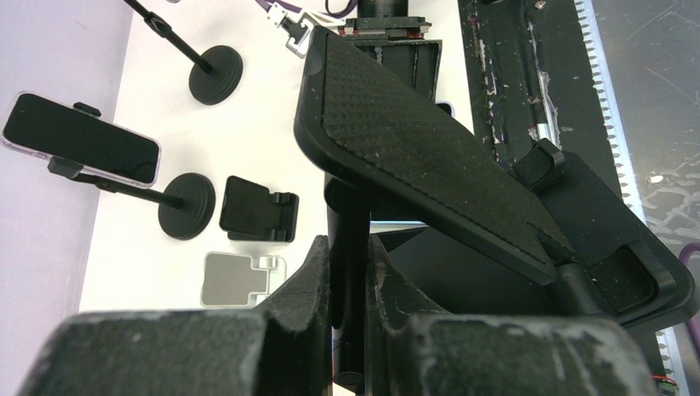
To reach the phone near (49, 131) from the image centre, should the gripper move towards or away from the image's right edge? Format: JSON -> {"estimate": "away from"}
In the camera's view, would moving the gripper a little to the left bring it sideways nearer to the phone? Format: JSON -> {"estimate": "yes"}
